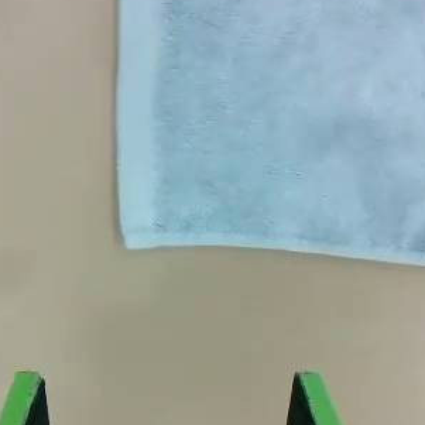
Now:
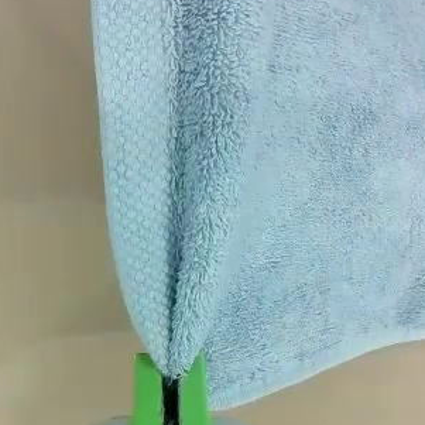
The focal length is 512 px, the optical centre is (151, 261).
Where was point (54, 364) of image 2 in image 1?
[91, 281]
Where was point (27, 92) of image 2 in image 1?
[88, 55]
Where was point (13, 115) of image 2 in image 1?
[75, 72]
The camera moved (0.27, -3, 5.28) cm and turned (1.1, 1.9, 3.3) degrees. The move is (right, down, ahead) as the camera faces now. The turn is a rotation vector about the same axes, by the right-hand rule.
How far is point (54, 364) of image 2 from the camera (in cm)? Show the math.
In image 1: (91, 281)
Lens distortion: small
Without the rotation = (91, 281) rotated by (-1.1, -1.9, -3.3) degrees = (75, 295)
Shift in y = 295 - 364 = -69 px
Pixels from centre = 295 - 261 = 34 px
Depth = (focal length * move down - pixels from centre * move ahead) / shift = (512 * (-3) - 34 * 5.28) / (-69) = (-1536 - 179.52) / (-69) = -1715.52 / (-69) = 24.9 cm
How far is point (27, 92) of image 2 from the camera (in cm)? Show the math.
In image 1: (88, 55)
Lens distortion: too large to triangulate
Depth: about 18.7 cm
